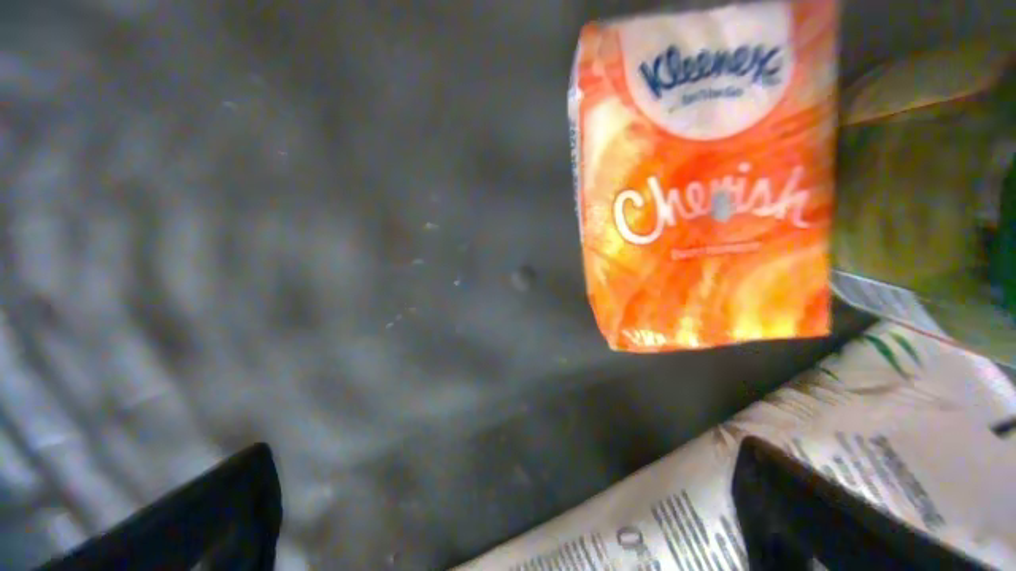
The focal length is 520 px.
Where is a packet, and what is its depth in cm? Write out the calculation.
Pixel: (704, 88)
Endpoints: (575, 182), (832, 171)
Size in pixels = sqrt((832 - 575)**2 + (182 - 171)**2) = 257 px
Real size ~ 5.4 cm
Distance from the camera = focal length * real size / size in pixels = 520 * 5.4 / 257 = 10.9 cm
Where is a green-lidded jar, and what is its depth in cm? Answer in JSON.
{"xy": [926, 191], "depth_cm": 9.3}
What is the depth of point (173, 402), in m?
0.148
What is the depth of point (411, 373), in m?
0.147
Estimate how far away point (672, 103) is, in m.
0.108
